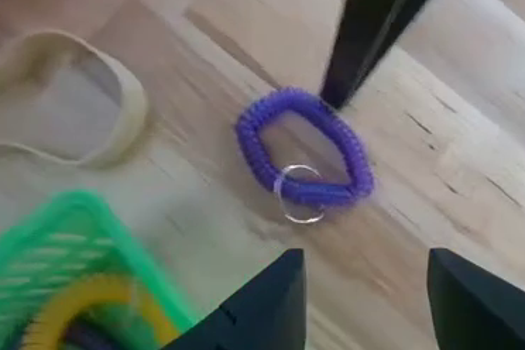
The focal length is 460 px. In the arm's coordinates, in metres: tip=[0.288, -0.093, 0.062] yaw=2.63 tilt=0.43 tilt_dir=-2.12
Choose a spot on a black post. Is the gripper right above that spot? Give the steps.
Black post: pixel (383, 3)
Going straight down, the gripper lands at: (355, 245)
Gap right in the image ≈ -0.002 m
Gap up in the image ≈ 0.053 m
Image right, in the arm's axes = (cos(yaw), sin(yaw)) = (cos(2.63), sin(2.63)) = (-0.872, 0.490)
Image up, in the arm's axes = (-sin(yaw), cos(yaw)) = (-0.490, -0.872)
Move = gap right · image right + gap up · image up = -0.002 · (-0.872, 0.490) + 0.053 · (-0.490, -0.872) = (-0.024, -0.047) m
Goal = tip + move = (0.288, -0.093) + (-0.024, -0.047) = (0.264, -0.140) m
Length of the move = √((-0.024)² + (-0.047)²) = 0.053 m
Lined up (within 0.02 m)? 0.053 ≥ 0.02, so no
